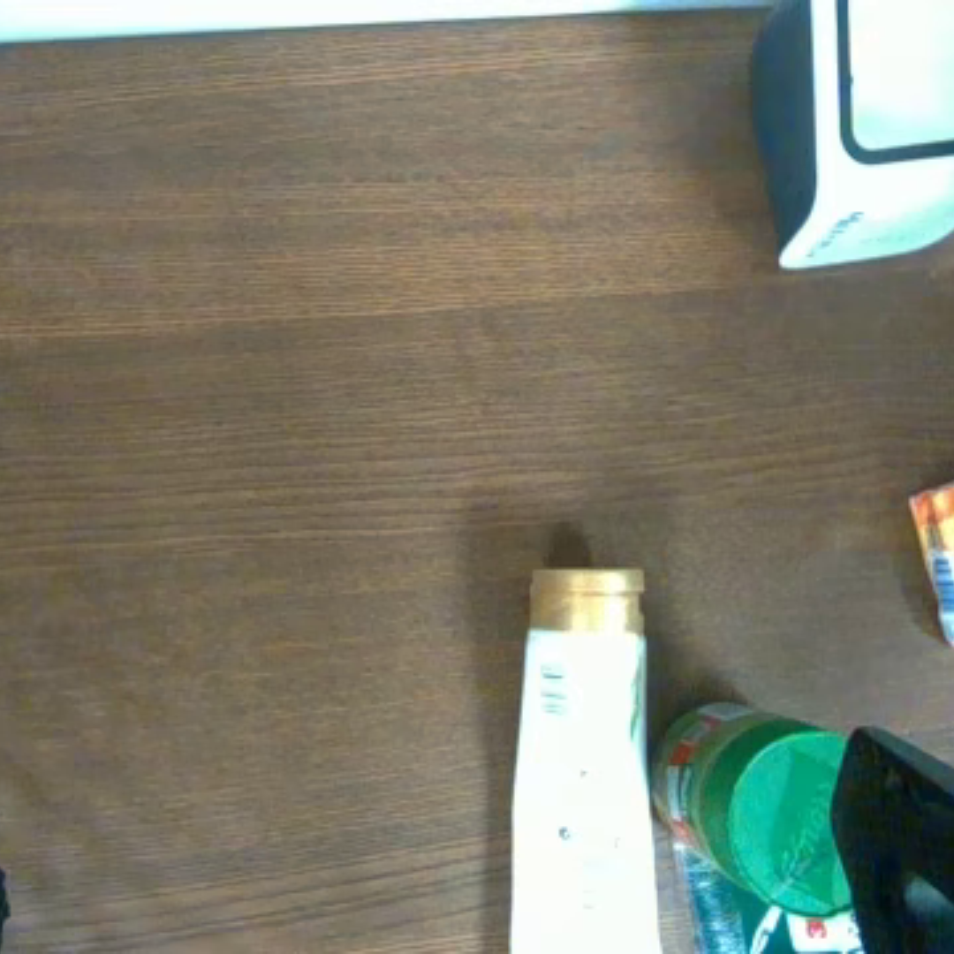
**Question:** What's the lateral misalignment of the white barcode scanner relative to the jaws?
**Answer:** About 194 millimetres right, I think.

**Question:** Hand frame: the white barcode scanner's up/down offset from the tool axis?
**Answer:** You need 69 millimetres up.

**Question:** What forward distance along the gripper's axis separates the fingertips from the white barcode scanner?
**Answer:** Looks like 326 millimetres.

